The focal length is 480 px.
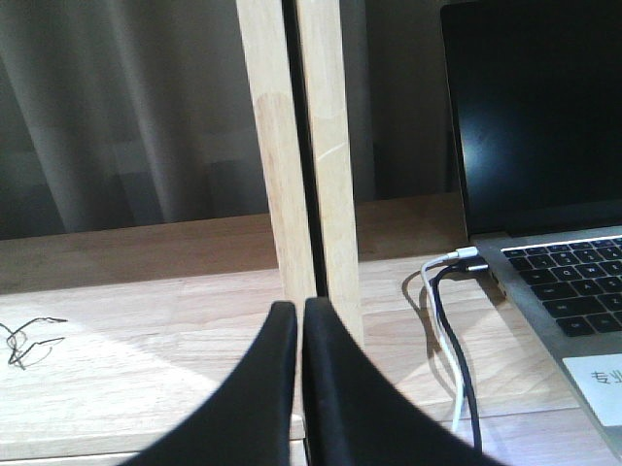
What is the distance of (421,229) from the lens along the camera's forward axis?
19.43 inches

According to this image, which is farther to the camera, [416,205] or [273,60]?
[416,205]

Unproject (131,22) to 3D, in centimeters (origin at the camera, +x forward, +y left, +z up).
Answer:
(56.5, 19.5, 22.2)

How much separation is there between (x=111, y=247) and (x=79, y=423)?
0.256 m

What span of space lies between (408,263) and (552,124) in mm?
181

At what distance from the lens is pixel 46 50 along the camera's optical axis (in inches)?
22.68

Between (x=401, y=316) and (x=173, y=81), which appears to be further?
(x=173, y=81)

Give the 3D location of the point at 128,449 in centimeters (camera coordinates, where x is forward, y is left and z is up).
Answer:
(31.1, 10.9, -15.1)

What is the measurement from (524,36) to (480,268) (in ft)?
0.708

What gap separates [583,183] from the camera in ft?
1.443

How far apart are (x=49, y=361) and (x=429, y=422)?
1.259 feet

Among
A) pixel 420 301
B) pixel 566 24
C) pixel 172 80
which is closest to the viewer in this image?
pixel 420 301

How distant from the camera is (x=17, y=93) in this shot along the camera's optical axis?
582 millimetres

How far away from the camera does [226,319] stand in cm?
39.7

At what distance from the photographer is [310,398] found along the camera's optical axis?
0.298 feet

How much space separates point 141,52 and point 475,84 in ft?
1.261

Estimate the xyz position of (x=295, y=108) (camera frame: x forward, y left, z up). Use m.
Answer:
(0.227, 0.002, 0.049)

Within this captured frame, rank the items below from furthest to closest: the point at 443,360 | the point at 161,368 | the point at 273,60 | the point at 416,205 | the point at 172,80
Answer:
the point at 172,80
the point at 416,205
the point at 161,368
the point at 443,360
the point at 273,60

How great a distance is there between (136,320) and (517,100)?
0.389 m

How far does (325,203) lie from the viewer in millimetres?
242

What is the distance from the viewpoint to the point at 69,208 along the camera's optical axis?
64.0cm

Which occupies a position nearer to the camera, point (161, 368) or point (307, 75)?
point (307, 75)

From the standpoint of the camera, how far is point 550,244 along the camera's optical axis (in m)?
0.415
